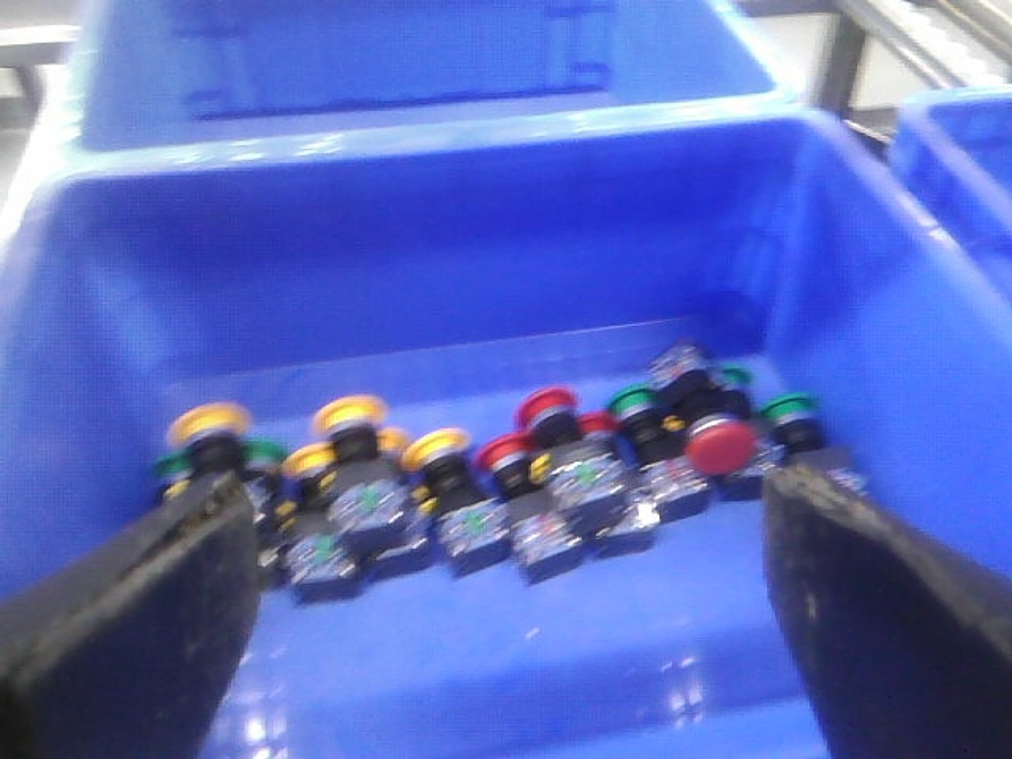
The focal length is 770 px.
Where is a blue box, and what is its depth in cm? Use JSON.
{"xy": [169, 71], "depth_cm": 63.1}
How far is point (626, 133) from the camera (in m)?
0.428
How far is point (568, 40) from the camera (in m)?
0.716
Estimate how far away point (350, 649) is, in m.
0.392
